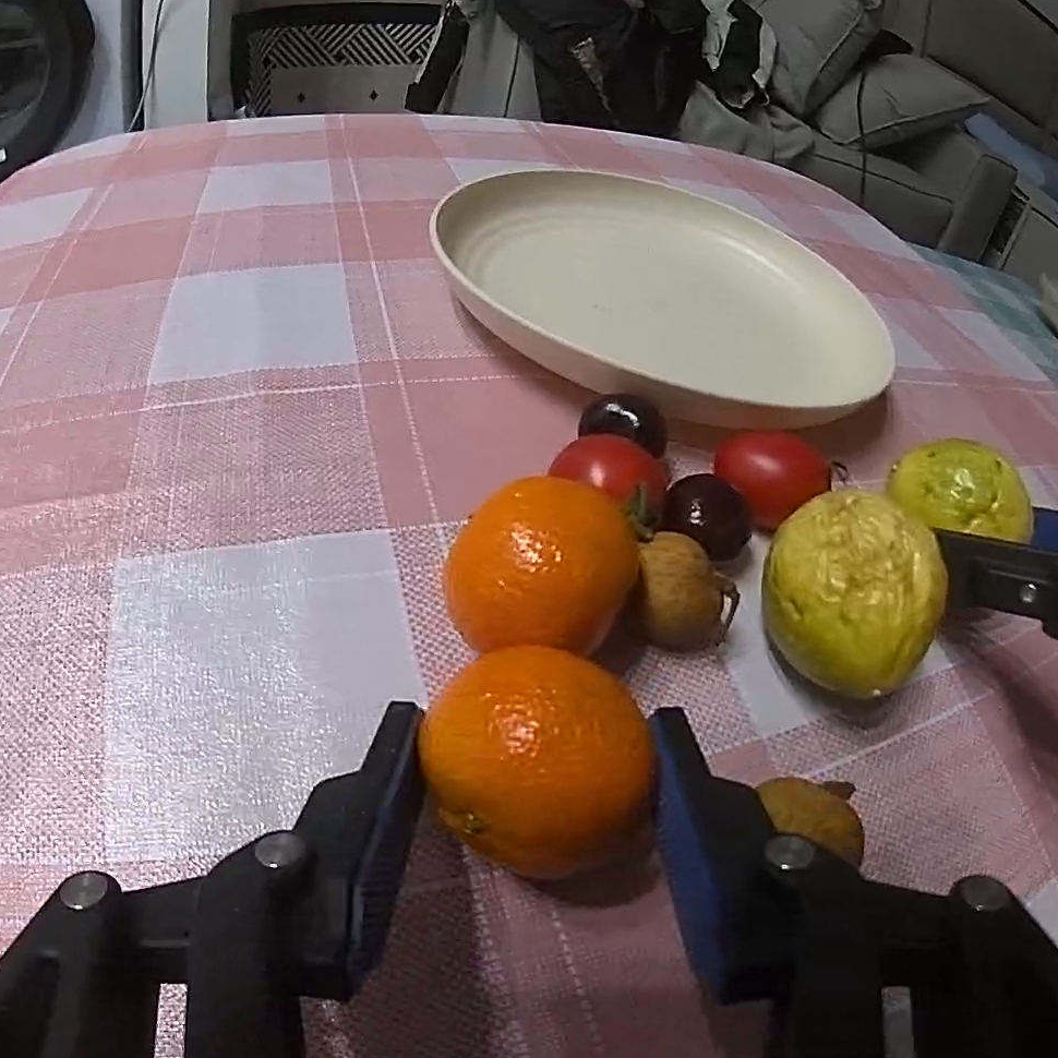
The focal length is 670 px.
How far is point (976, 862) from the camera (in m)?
0.132
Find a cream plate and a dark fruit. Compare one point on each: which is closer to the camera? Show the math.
Cream plate: pixel (670, 295), depth ~ 27.5 cm
Dark fruit: pixel (706, 507), depth ~ 16.7 cm
Depths: 16.7 < 27.5
Closer to the camera: dark fruit
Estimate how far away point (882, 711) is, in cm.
15.8
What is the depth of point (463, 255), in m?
0.254
